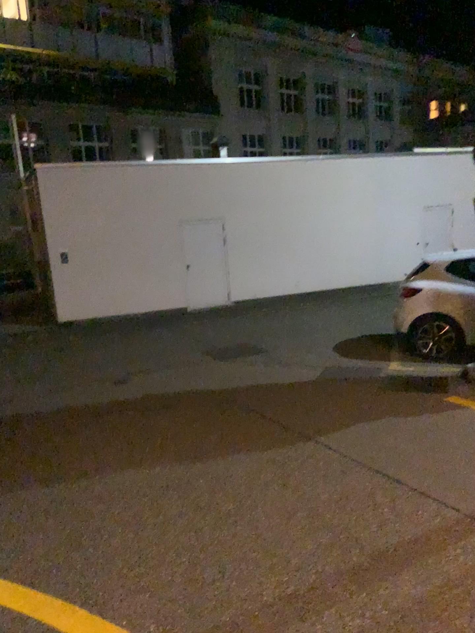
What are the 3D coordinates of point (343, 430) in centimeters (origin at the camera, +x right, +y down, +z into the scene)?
(94, 106, 464)

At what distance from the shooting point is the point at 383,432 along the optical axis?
4.50 meters

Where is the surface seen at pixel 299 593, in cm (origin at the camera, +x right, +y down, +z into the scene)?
(32, 143, 266)

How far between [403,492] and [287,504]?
0.78 metres

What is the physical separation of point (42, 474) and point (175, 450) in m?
1.09

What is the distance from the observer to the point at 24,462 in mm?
4508

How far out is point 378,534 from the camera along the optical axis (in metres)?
3.07

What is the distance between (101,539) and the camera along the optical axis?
10.7 ft

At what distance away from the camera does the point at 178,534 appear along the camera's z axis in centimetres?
325

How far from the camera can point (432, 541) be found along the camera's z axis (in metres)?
2.96

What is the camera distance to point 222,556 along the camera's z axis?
3.00 meters

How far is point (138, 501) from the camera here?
3689 mm

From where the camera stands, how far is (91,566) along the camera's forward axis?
9.90 feet

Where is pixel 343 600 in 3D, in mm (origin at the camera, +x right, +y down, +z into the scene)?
(526, 1428, 2588)
